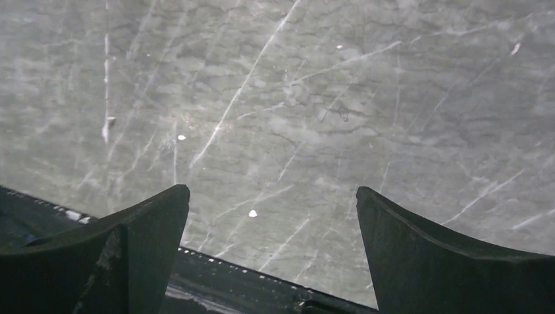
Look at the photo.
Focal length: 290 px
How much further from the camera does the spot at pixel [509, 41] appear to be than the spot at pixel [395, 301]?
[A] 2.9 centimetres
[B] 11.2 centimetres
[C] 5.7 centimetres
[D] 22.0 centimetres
B
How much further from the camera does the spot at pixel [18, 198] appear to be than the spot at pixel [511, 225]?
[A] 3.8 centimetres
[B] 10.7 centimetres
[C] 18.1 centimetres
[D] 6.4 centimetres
B
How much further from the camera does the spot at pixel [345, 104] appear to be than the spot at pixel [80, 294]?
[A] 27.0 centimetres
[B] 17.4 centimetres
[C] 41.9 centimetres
B
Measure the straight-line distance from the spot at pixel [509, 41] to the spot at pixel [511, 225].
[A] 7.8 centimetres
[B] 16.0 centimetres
B
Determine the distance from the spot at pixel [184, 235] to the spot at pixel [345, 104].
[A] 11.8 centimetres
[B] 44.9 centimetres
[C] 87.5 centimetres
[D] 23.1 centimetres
D
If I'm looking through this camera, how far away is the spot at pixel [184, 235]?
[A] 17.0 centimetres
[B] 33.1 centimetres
B
